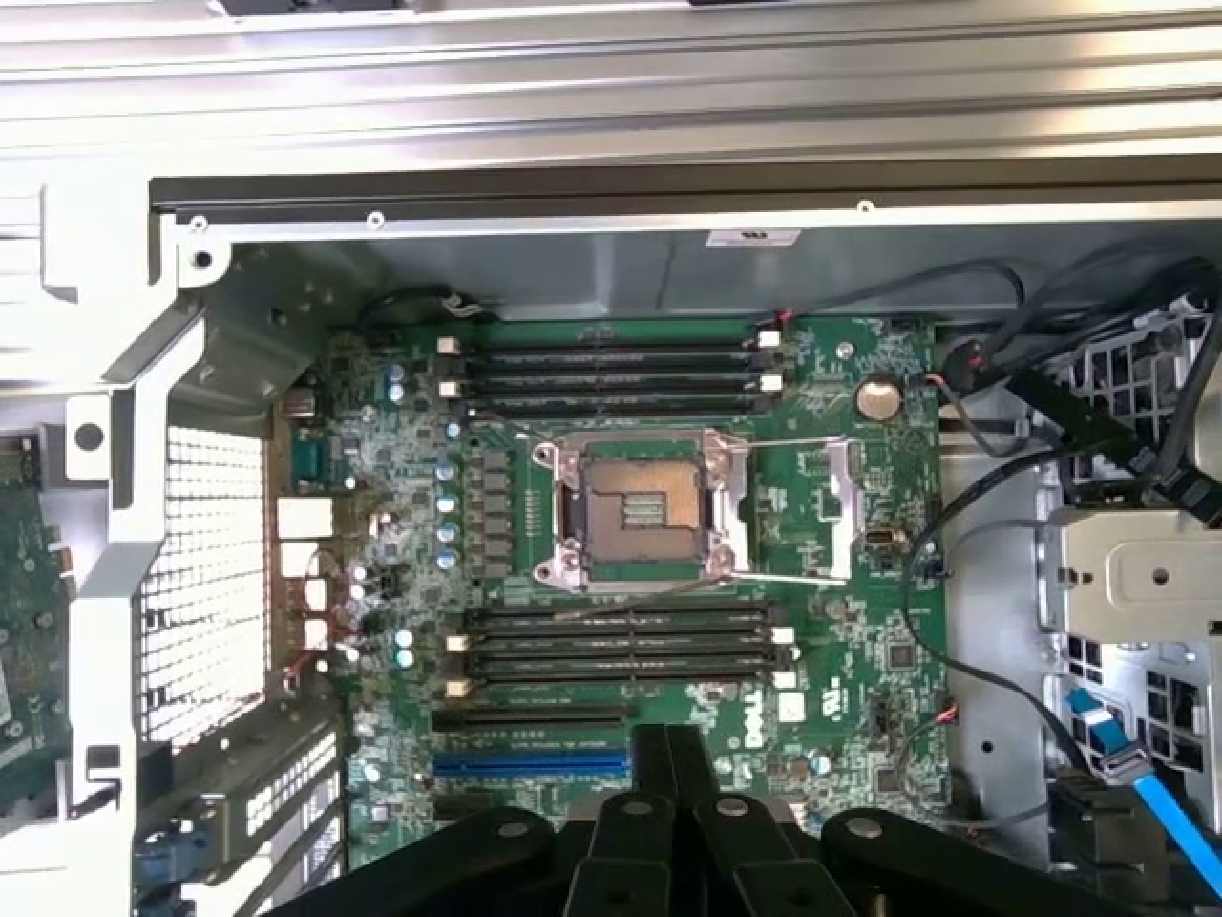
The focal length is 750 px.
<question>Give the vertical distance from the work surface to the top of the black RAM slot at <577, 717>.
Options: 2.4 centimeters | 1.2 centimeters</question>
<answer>2.4 centimeters</answer>
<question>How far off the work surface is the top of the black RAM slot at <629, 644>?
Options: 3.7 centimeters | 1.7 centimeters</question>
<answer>1.7 centimeters</answer>
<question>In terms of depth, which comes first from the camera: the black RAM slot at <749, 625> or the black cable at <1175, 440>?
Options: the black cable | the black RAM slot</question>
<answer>the black cable</answer>
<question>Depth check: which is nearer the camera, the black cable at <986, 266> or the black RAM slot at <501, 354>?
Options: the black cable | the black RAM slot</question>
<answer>the black cable</answer>
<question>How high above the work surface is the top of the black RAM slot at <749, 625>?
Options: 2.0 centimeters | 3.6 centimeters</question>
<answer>2.0 centimeters</answer>
